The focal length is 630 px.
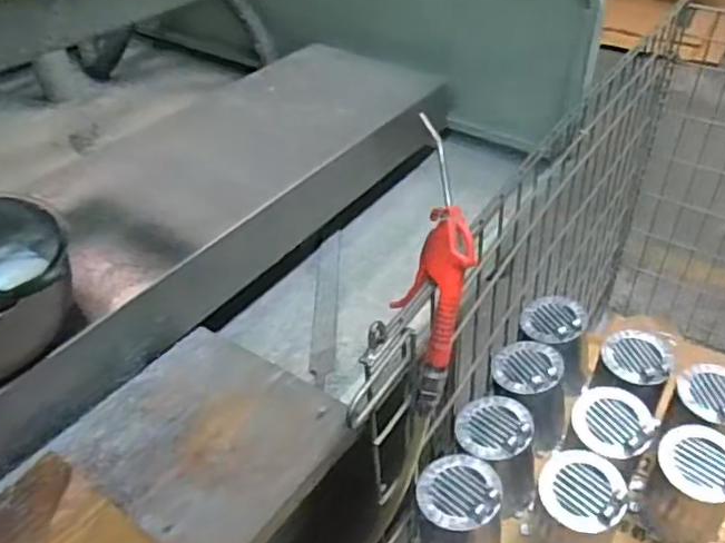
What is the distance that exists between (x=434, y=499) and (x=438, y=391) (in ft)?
0.527

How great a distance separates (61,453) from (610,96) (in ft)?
2.517

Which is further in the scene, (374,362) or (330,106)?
(330,106)

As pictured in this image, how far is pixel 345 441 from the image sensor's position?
52.9cm

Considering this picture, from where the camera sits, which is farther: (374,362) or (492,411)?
(492,411)

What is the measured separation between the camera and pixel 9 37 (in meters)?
0.352

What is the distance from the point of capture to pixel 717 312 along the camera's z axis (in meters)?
1.371

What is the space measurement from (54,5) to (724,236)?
4.238 feet

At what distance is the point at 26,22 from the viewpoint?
1.165ft

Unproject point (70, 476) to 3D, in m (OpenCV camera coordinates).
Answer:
(-0.220, 0.157, 0.511)

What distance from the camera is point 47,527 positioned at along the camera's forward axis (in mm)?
481

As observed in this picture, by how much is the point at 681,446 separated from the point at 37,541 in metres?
0.587

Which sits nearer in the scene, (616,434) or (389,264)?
(616,434)

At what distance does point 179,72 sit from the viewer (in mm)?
1281

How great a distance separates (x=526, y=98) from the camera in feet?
2.711

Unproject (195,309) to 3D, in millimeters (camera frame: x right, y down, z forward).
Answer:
(-164, 38, 652)

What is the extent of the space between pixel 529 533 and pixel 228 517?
38.3cm

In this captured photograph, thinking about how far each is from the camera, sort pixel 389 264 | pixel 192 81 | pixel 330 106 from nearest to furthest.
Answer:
pixel 389 264, pixel 330 106, pixel 192 81

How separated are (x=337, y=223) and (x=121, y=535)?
1.524 ft

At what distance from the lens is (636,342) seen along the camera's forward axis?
753 millimetres

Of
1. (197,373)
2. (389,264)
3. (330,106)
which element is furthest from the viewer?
(330,106)

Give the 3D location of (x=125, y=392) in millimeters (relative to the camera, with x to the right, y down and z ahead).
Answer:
(-204, 105, 577)

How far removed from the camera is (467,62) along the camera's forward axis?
0.879 m
